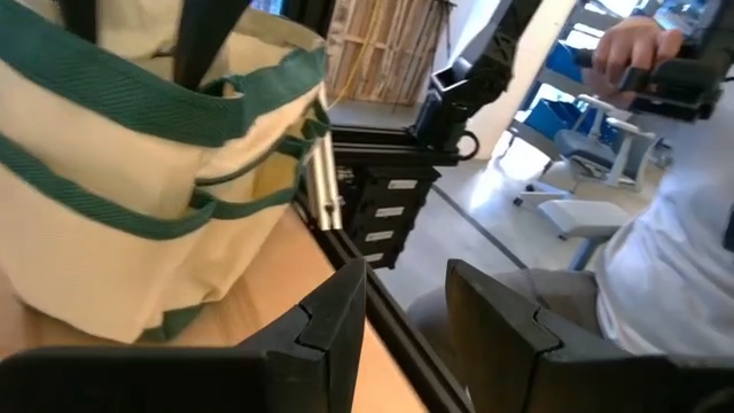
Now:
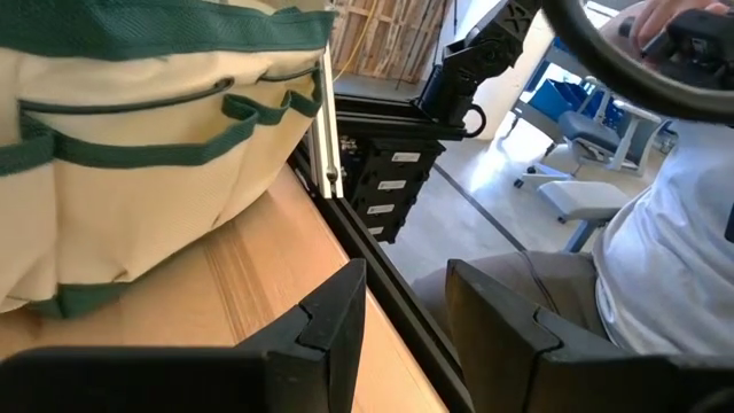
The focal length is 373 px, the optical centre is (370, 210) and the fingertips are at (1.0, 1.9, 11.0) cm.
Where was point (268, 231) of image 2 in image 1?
[268, 266]
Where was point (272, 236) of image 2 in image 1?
[272, 272]
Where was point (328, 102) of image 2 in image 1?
[325, 136]
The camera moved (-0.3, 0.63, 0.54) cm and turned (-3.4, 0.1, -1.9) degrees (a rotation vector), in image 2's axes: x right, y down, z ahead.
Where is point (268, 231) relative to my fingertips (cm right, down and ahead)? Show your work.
Match in image 1: (268, 266)
Lens distortion: small
With the camera's turn undone = (268, 266) rotated by (3.4, -0.1, 1.9) degrees = (267, 240)
Disparity in y = 240 - 231 = 9 px, too small to triangulate
Depth by eye ≈ 26.5 cm
Right of the camera = (x - centre x) · depth / focal length = (268 - 370) · 26.5 / 373 = -7.2 cm
Down from the camera = (y - centre y) · depth / focal length = (231 - 210) · 26.5 / 373 = 1.5 cm
Offset = (right, down, depth) - fingertips = (-7.2, 1.5, 26.5) - (1.0, 1.9, 11.0) = (-8.2, -0.4, 15.5) cm
Is that point where the fingertips would close? no
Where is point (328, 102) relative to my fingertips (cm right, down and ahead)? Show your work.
Match in image 1: (325, 136)
Lens distortion: small
With the camera's turn undone = (325, 136) rotated by (3.4, -0.1, 1.9) degrees = (327, 111)
Disparity in y = 111 - 102 = 9 px, too small to triangulate
Depth by eye ≈ 31.1 cm
Right of the camera = (x - centre x) · depth / focal length = (328 - 370) · 31.1 / 373 = -3.5 cm
Down from the camera = (y - centre y) · depth / focal length = (102 - 210) · 31.1 / 373 = -9.0 cm
Offset = (right, down, depth) - fingertips = (-3.5, -9.0, 31.1) - (1.0, 1.9, 11.0) = (-4.5, -10.9, 20.1) cm
Is that point where the fingertips would close? no
